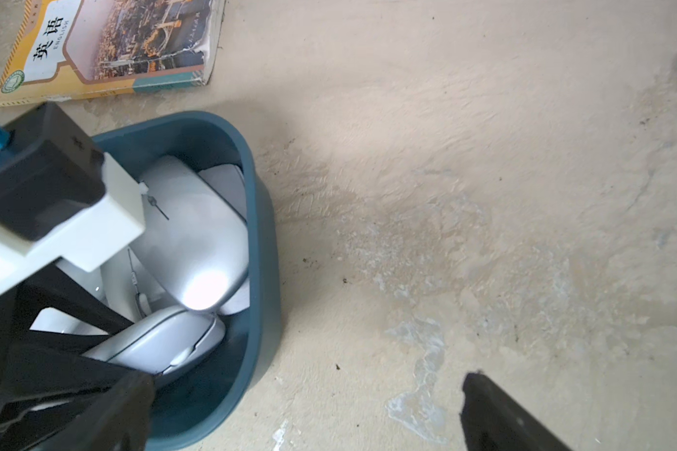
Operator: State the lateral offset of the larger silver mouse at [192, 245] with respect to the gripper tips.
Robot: 7.1 centimeters left
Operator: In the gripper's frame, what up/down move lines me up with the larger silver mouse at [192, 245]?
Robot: 2.2 centimeters down
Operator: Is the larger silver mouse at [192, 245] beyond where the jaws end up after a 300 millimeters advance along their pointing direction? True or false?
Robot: false
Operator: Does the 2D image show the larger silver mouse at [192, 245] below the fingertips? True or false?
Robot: false
